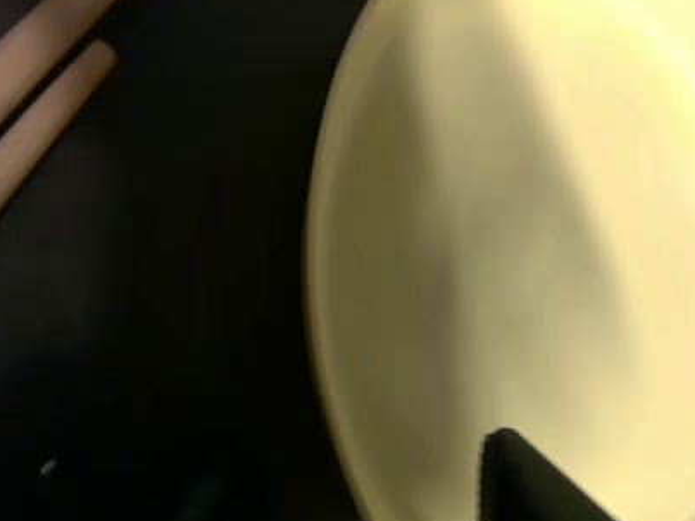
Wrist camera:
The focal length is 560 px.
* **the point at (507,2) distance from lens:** 14.3cm
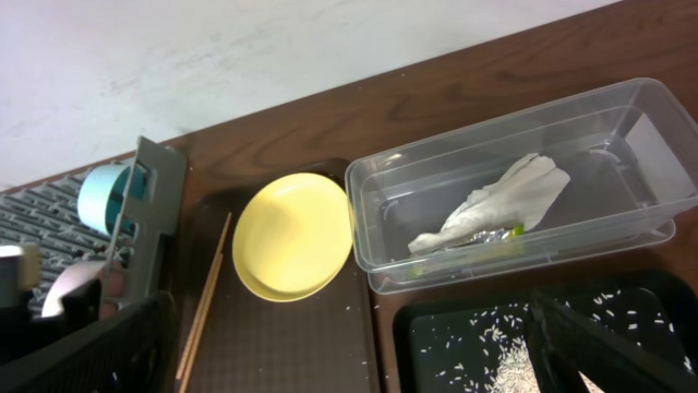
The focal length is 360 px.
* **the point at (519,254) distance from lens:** 37.5cm
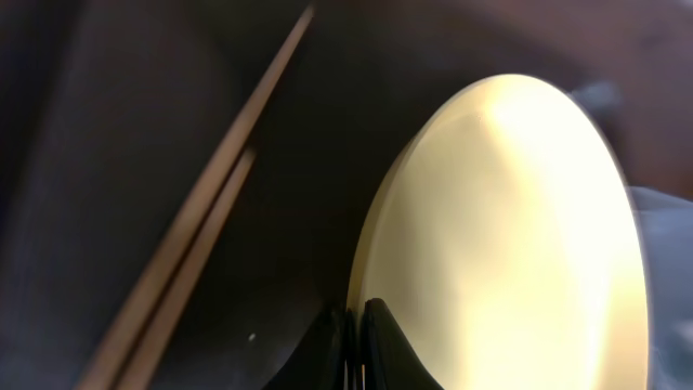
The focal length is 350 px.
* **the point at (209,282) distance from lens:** 13.1cm
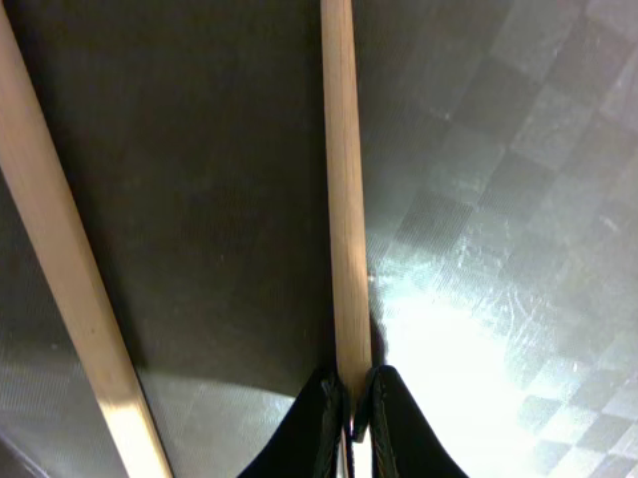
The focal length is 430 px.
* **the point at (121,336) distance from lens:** 8.8cm
